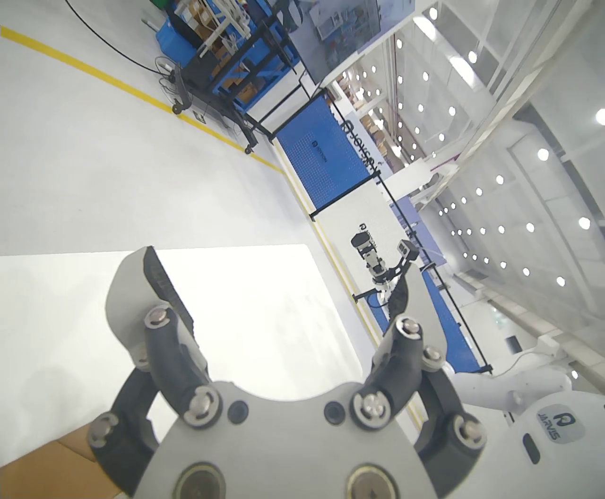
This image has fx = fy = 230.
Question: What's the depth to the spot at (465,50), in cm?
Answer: 321.9cm.

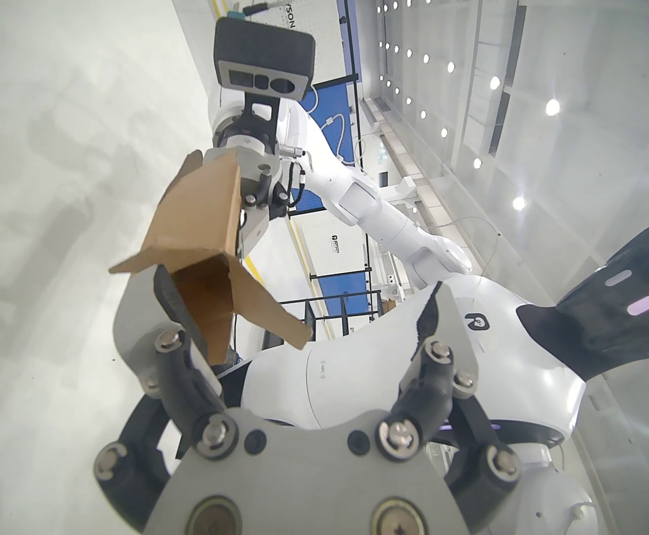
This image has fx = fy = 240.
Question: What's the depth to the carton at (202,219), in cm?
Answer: 14.7cm.

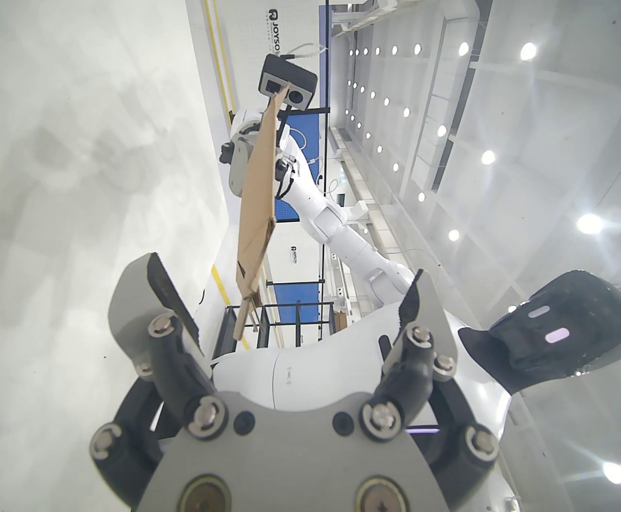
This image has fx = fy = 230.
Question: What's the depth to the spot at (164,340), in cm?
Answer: 7.4cm.

